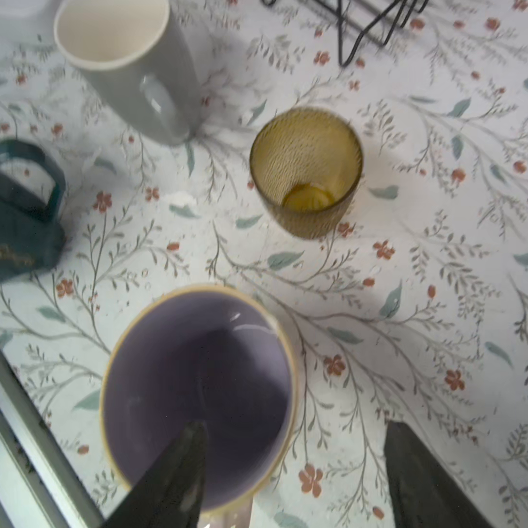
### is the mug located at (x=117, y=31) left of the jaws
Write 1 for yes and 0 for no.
1

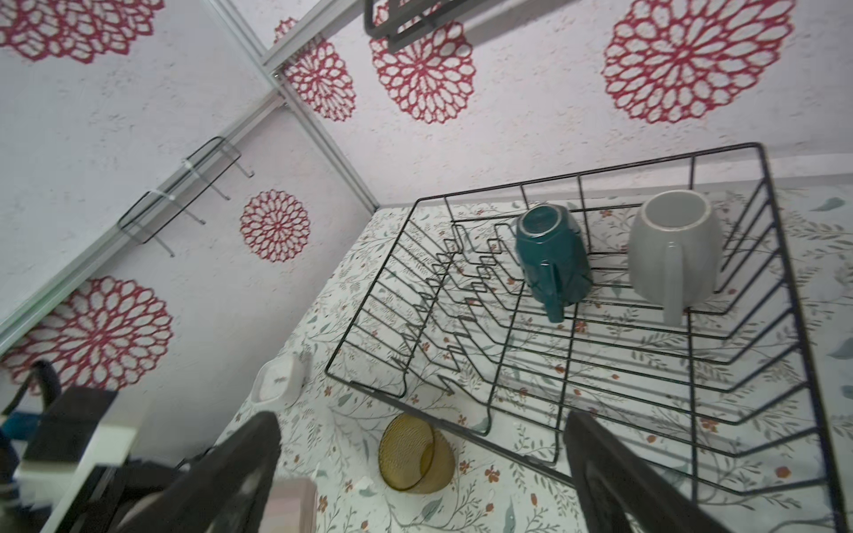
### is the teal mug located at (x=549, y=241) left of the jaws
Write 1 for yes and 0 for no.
0

